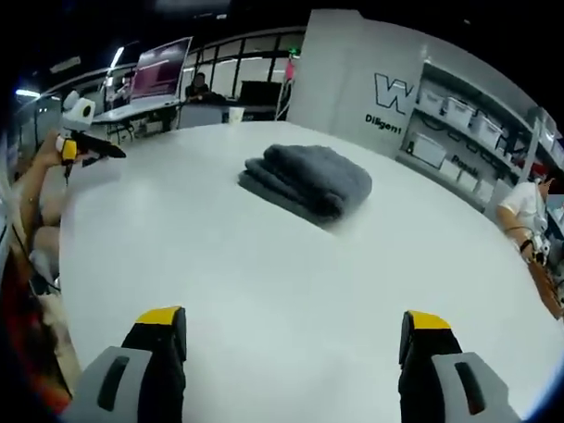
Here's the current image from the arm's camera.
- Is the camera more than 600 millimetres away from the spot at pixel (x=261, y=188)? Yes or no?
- No.
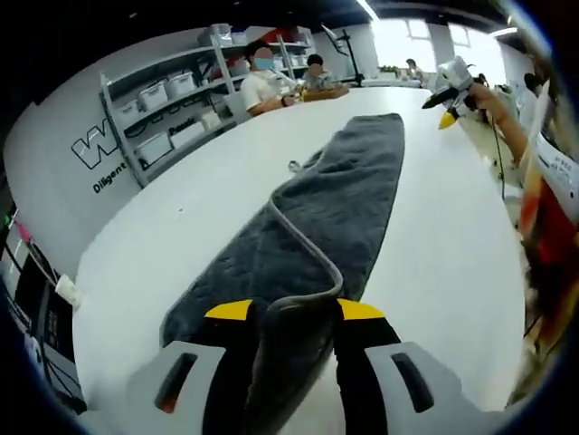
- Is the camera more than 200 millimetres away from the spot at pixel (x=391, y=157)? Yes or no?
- Yes.
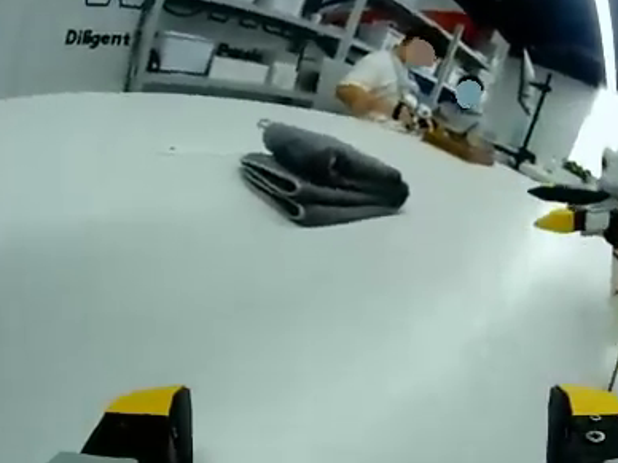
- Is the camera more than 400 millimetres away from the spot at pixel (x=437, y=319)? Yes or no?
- No.
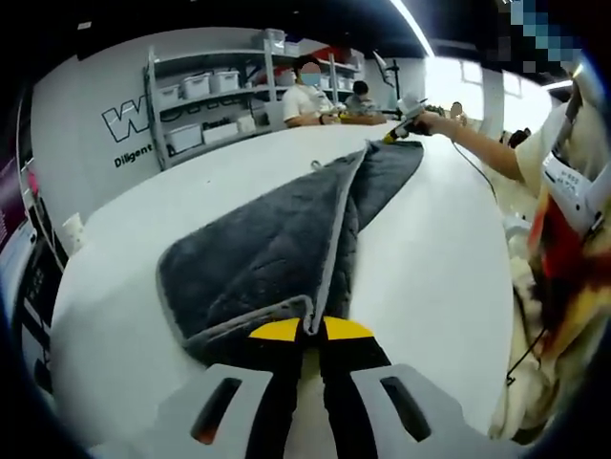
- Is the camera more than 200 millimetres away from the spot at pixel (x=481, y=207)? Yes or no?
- Yes.
